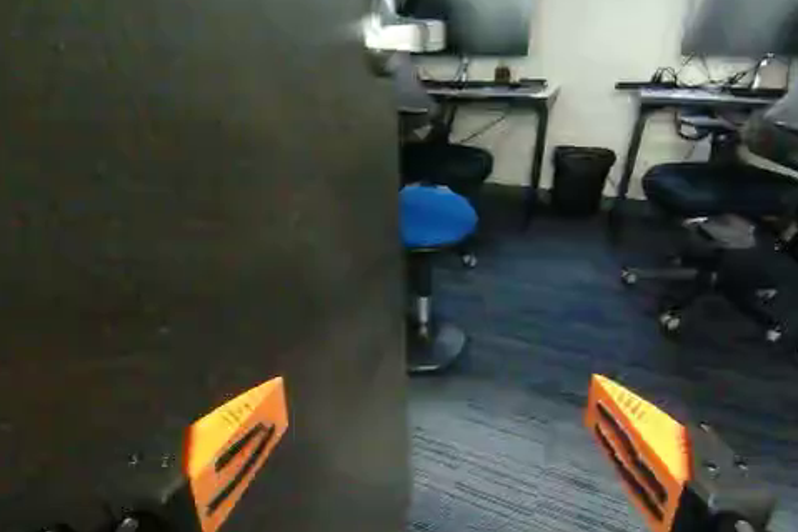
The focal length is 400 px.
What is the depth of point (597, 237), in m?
2.336
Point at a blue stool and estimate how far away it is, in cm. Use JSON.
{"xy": [435, 219], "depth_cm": 111.4}
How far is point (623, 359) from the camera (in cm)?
143.7
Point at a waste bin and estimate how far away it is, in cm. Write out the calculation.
Position in the image: (582, 179)
Opposite edges: (552, 180), (605, 183)
Apparent span = √((605 − 552)² + (183 − 180)²) = 53 px
Actual span ≈ 33.1 cm
Distance = focal length × actual span / apparent span = 400 × 33.1 / 53 = 249.8 cm
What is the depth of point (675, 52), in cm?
216.3
